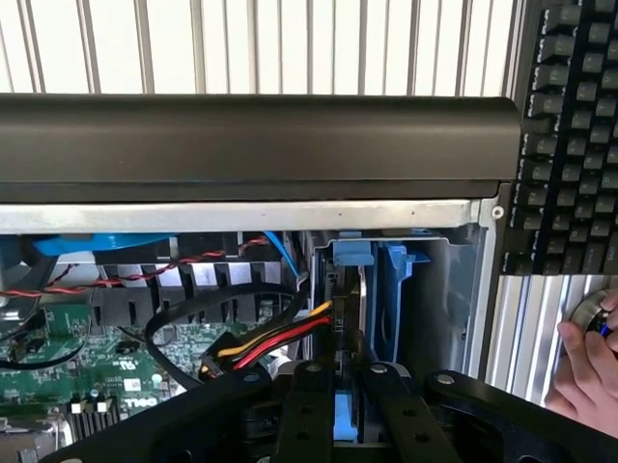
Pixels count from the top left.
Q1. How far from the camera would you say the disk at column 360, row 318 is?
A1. 176 mm or so.

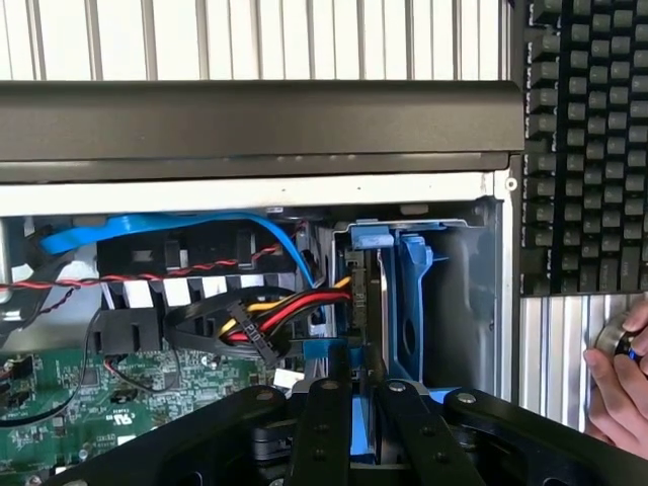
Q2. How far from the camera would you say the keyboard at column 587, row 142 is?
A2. 307 mm or so.

